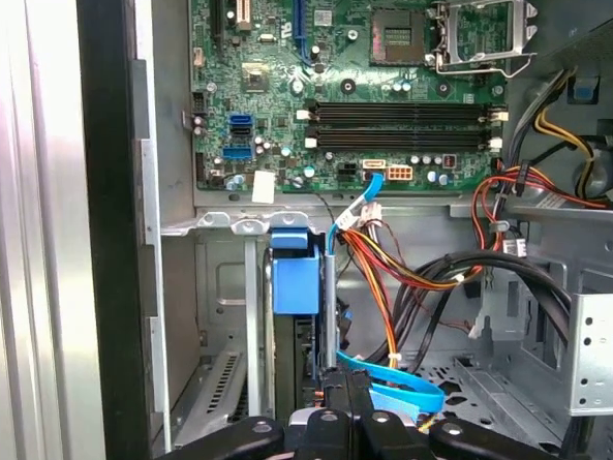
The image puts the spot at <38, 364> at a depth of 0.352 m.
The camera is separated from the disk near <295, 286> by 0.192 m.
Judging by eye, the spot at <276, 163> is 0.326 m from the camera.
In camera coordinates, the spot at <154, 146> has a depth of 0.176 m.
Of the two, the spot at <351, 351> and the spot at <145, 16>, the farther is the spot at <351, 351>.
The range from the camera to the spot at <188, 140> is 0.321 m.
